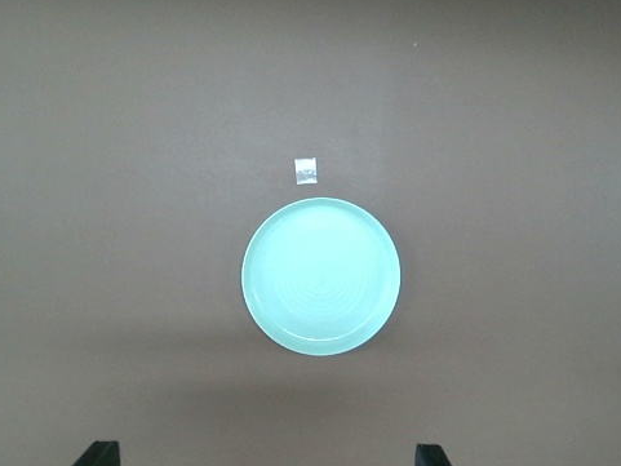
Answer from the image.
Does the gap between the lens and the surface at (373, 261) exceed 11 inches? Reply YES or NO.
YES
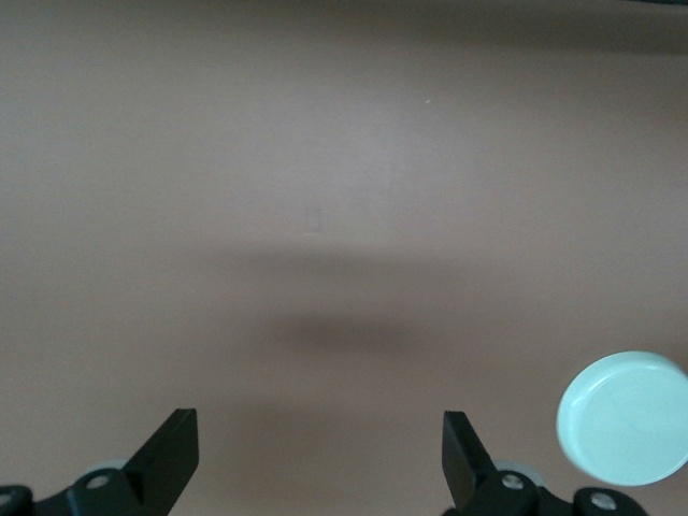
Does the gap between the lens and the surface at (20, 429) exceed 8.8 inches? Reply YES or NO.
YES
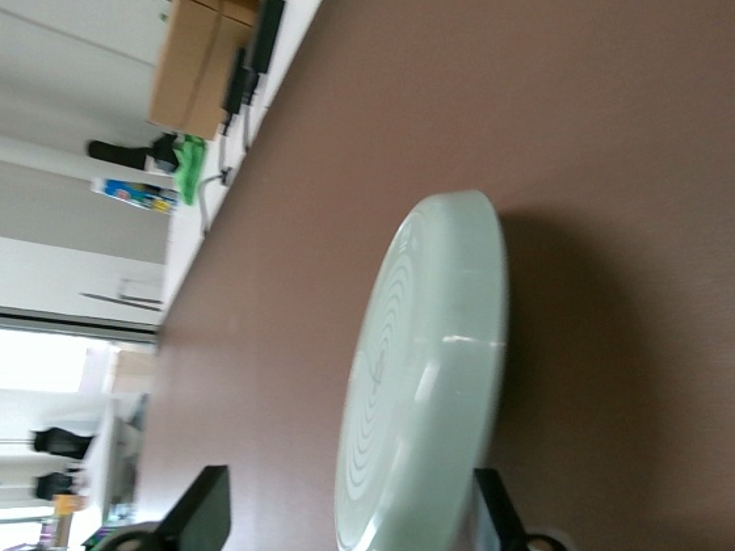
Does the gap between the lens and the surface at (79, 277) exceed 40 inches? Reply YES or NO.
YES
